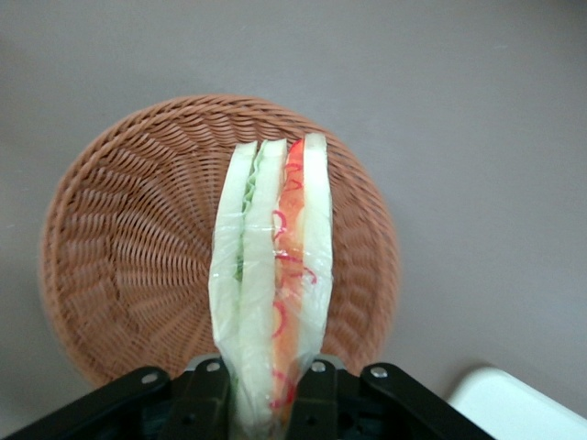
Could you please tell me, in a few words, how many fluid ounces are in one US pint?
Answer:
16 fluid ounces
How far is the sandwich at x=272, y=276 from me, looking through this camera (centimeters)? Round it. Number only.
Answer:
12
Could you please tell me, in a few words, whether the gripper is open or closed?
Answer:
Partly open, around the sandwich
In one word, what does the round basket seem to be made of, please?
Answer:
Wicker
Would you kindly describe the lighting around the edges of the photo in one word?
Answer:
Dim
